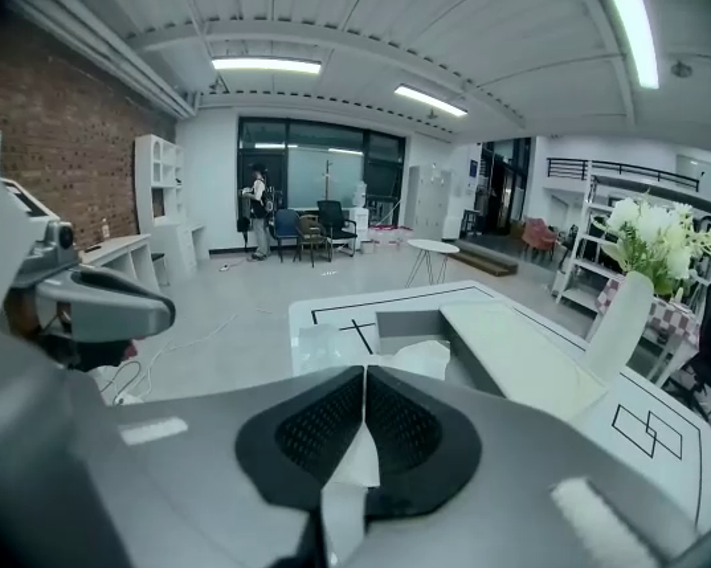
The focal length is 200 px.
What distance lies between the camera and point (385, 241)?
3.824 metres

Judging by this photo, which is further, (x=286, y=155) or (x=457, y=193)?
(x=457, y=193)

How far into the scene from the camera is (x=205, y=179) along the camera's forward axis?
268.8cm

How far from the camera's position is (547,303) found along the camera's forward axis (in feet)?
6.536

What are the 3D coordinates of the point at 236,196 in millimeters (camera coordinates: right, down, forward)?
(-2125, -1501, 3031)

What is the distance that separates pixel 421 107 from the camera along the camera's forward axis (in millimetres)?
2631

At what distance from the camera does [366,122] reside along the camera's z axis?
312.5 cm

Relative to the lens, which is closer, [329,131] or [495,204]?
[329,131]

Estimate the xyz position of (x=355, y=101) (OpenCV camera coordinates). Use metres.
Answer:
(-0.037, -3.189, 2.669)

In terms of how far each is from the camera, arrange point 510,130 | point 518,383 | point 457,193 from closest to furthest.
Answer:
1. point 518,383
2. point 510,130
3. point 457,193

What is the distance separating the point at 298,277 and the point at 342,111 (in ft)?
10.219

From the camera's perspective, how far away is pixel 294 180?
343.1 centimetres

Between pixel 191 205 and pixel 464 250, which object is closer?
pixel 191 205

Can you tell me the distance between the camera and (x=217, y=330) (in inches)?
56.66

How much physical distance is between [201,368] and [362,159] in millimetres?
4304

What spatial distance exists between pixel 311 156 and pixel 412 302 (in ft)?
12.974

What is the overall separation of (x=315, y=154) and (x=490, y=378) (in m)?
4.243

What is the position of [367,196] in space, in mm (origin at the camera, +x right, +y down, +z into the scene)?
(253, -1926, 4114)

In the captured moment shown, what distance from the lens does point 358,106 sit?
288.5 centimetres

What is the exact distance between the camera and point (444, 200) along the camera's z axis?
3.898 meters

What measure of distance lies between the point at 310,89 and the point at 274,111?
80.1 cm

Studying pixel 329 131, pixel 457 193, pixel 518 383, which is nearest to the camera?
pixel 518 383

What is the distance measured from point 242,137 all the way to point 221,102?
728 millimetres
